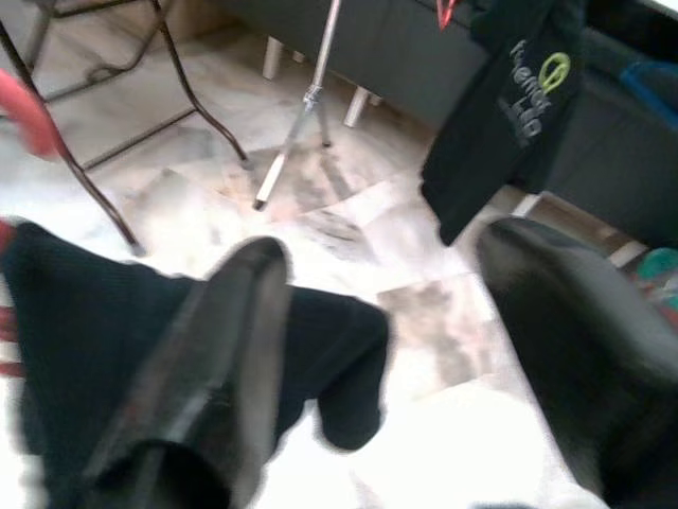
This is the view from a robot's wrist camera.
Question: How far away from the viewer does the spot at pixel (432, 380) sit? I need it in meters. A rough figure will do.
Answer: I'd estimate 1.04 meters.

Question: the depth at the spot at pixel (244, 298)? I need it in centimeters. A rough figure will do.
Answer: It's roughly 7 centimeters from the lens.

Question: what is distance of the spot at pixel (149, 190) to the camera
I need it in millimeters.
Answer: That's 1135 millimeters.

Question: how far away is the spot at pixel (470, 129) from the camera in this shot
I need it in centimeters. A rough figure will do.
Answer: The camera is 108 centimeters from the spot at pixel (470, 129).

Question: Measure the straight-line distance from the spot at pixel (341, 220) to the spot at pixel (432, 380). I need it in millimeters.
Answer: Around 518 millimeters, point to point.

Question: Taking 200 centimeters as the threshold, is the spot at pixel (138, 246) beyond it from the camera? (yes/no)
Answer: no

